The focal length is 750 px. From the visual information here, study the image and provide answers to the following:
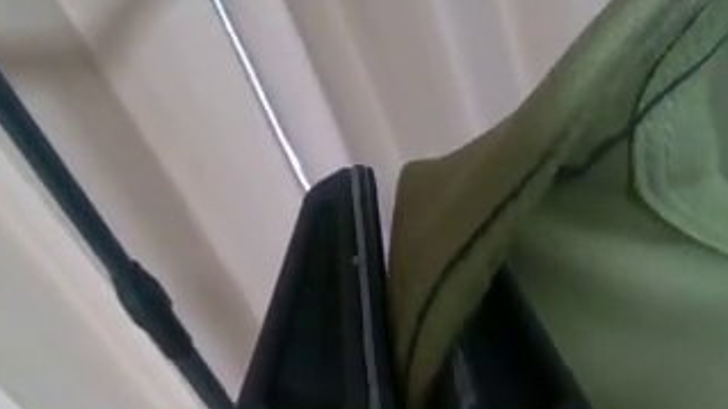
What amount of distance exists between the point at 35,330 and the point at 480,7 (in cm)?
57.3

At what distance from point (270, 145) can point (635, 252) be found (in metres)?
0.586

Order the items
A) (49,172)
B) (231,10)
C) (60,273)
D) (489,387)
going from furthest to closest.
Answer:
(60,273), (231,10), (49,172), (489,387)

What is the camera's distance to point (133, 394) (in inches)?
36.19

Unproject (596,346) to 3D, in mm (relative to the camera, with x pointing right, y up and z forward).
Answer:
(49, -30, 161)

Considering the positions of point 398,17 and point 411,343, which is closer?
point 411,343

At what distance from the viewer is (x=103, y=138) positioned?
70.0 cm

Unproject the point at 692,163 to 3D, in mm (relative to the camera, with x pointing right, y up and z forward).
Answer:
(62, 8, 146)

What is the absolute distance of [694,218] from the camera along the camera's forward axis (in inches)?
6.08

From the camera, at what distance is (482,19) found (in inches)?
29.65

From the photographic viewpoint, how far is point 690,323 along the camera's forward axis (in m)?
0.169

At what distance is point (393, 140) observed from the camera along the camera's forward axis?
80.6cm

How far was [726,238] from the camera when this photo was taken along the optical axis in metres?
0.161

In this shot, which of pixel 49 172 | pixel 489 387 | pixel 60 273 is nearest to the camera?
pixel 489 387

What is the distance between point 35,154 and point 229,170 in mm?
275

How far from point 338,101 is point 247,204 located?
0.145m

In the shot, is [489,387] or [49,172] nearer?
[489,387]

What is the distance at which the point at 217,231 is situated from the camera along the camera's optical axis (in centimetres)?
81.0

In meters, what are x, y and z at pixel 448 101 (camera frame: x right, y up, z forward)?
(0.086, 0.108, 0.794)

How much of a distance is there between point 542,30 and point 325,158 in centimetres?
26.5

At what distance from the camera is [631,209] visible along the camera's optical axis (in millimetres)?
147

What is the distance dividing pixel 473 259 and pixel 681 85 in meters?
0.064

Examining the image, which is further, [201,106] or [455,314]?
[201,106]
